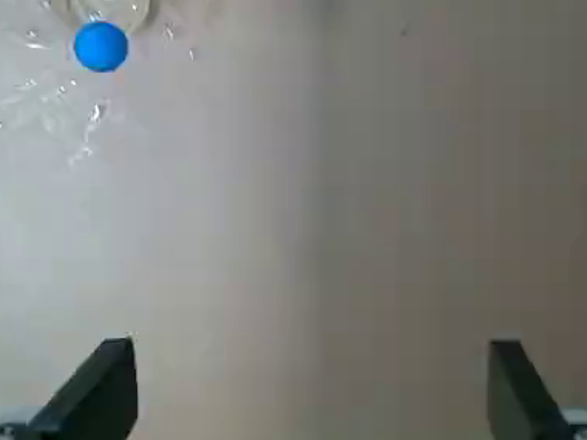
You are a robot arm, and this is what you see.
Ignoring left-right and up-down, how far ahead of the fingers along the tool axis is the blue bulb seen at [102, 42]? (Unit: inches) About 9.6 inches along the axis.
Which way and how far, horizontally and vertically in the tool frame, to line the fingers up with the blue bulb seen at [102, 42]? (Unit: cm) You'd move 15.3 centimetres to the left and 8.9 centimetres up.
